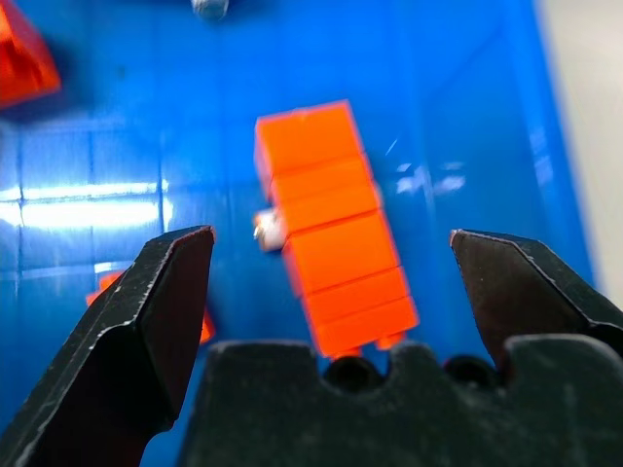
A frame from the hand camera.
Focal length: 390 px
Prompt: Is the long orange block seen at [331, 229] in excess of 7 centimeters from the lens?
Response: yes

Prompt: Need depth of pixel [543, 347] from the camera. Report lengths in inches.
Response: 2.1 inches

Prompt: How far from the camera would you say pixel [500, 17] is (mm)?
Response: 152 millimeters

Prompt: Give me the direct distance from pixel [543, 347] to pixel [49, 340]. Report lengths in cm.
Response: 13.6 centimeters

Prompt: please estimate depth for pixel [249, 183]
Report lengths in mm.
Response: 142 millimeters

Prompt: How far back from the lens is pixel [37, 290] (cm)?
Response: 12.5 centimeters

